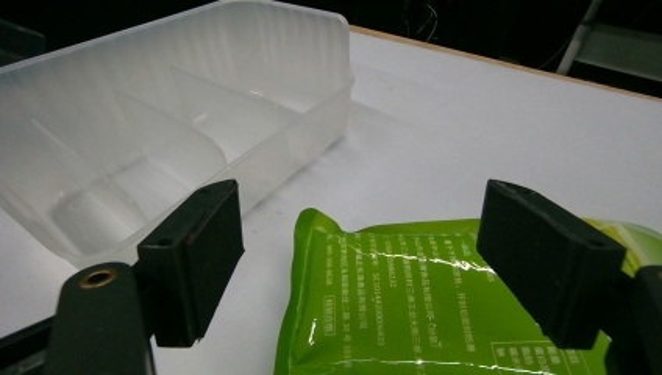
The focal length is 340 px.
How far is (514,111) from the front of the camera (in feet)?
1.055

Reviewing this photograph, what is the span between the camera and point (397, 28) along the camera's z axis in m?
1.564

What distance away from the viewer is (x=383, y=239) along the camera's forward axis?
17.3cm

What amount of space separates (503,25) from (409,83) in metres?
1.352

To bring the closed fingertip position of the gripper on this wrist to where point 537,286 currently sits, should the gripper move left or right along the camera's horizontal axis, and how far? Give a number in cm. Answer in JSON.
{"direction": "right", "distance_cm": 4.0}

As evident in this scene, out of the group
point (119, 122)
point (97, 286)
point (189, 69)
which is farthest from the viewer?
point (189, 69)

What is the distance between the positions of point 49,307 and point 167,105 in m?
0.166

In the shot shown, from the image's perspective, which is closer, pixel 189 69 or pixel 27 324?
pixel 27 324

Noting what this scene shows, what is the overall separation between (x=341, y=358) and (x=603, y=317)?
9.9 cm

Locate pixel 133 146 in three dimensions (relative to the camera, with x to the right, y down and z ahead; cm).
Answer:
(-15.8, -3.4, 27.2)

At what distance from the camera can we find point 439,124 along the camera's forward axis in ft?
1.010

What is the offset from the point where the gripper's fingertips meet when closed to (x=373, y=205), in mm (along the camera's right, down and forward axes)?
(22, 4, 126)

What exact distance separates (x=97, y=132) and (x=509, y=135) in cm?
33.2

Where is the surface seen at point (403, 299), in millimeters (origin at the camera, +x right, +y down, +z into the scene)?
(33, 50, 152)

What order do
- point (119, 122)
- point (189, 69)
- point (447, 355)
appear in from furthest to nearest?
point (189, 69)
point (119, 122)
point (447, 355)

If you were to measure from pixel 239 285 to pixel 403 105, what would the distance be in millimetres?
230

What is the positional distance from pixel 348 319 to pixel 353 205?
0.328 ft

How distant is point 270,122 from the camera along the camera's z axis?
225 millimetres

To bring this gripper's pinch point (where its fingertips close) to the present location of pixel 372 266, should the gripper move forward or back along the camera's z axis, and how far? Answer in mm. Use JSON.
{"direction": "forward", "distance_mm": 50}

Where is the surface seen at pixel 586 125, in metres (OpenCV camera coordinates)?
(0.232, -0.057, 0.304)

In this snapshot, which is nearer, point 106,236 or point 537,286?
point 537,286

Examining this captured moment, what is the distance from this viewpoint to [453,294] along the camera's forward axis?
15.2 cm

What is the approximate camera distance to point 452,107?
32.9 cm

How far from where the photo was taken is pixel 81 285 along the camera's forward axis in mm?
61

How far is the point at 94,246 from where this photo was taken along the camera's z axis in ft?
0.711

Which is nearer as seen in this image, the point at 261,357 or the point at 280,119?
the point at 261,357

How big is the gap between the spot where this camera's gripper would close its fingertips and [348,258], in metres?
0.060
